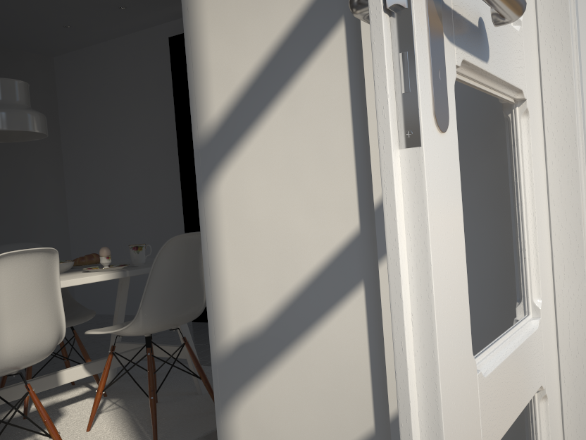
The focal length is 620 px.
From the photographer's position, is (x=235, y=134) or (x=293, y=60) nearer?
(x=293, y=60)

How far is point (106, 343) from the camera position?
4.62 metres

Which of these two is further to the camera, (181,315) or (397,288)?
(181,315)

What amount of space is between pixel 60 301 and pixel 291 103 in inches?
46.0

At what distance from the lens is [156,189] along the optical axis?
5.67 m

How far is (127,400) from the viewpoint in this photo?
304 centimetres

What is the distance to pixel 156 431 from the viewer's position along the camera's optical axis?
7.94 ft

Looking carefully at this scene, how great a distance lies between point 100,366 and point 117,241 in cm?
317

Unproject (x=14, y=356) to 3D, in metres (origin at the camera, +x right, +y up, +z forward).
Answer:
(-0.85, -0.42, 1.93)

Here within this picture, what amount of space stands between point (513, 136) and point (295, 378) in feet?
2.58

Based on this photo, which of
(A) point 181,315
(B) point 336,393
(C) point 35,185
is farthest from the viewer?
(C) point 35,185

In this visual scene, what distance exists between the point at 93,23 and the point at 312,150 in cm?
460

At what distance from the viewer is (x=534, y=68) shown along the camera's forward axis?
3.26 feet

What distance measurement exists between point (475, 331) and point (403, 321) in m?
0.66

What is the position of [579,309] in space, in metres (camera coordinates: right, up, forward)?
(0.47, -0.15, 1.01)

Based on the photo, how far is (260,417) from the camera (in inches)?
59.8

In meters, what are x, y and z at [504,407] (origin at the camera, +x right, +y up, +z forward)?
(0.26, -0.23, 0.75)

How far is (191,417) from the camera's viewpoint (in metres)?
2.69

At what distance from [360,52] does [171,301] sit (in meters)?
1.49

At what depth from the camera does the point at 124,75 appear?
19.1ft

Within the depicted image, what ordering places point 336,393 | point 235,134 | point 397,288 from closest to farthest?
point 397,288
point 336,393
point 235,134

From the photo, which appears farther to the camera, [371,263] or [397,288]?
[371,263]

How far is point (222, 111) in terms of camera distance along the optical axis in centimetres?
153
